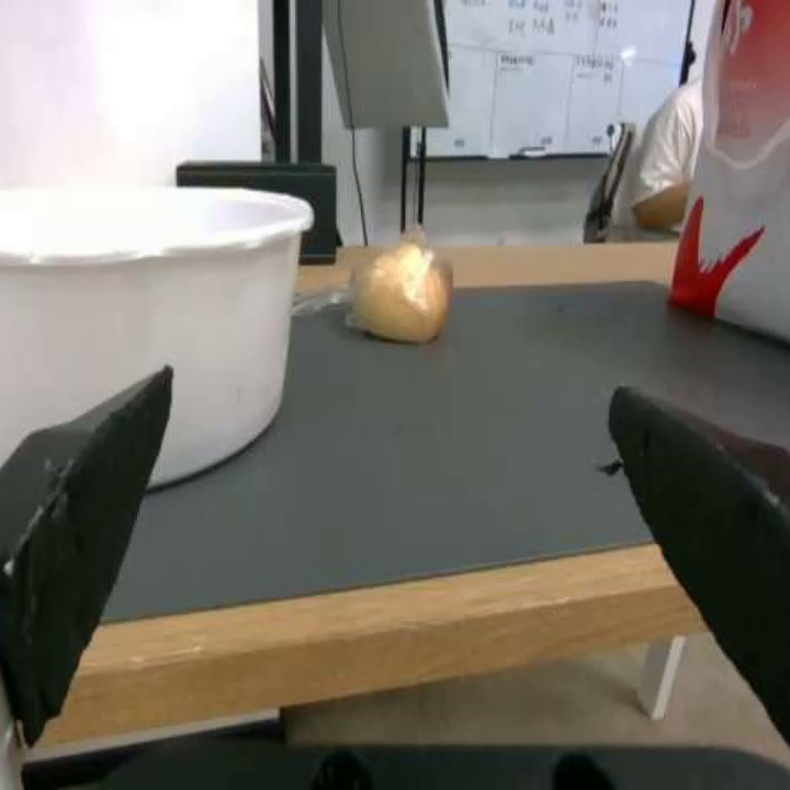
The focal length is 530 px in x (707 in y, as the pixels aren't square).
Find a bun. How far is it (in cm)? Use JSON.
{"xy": [398, 291], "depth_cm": 41.7}
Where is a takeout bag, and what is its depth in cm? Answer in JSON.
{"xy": [787, 221], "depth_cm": 40.9}
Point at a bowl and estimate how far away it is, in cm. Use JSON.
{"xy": [72, 318], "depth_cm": 21.0}
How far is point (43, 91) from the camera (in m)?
0.69
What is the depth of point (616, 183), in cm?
205.4
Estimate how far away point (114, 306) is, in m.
0.21
